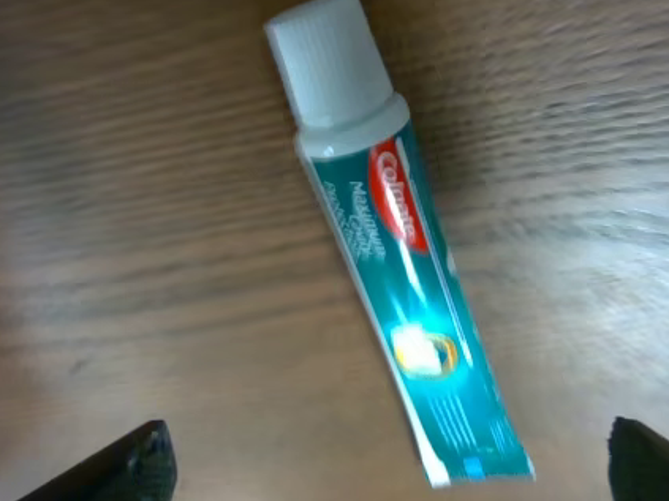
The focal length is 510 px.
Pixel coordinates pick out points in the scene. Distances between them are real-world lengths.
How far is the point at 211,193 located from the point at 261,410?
75 millimetres

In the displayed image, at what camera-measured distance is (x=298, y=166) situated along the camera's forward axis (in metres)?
0.120

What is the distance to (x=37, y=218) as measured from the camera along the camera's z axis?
13.5 cm

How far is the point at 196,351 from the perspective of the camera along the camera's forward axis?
0.154m

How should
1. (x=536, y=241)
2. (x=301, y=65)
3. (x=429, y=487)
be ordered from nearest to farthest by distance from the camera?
(x=301, y=65) < (x=536, y=241) < (x=429, y=487)

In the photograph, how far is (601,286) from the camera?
5.03 inches

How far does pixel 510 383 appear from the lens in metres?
0.149

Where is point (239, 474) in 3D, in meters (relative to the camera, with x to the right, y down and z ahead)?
(-0.033, 0.080, 0.184)

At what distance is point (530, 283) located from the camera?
0.129m

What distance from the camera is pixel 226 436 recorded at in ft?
0.568

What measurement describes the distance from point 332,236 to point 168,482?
6.4 cm

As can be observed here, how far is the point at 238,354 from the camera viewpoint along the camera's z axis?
15.3 centimetres

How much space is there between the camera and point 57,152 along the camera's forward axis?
124mm

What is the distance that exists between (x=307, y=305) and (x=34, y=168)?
0.241ft

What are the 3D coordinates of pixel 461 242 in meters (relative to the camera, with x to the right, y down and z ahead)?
(0.032, -0.002, 0.125)

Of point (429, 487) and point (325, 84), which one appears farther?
point (429, 487)

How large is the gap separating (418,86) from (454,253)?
1.68 inches

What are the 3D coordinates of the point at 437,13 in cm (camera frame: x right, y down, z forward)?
(2.0, -4.6, 9.9)

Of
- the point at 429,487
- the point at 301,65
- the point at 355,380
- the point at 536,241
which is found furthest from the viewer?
the point at 429,487

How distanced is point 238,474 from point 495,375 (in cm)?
9.9

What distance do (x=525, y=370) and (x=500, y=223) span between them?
0.166 feet
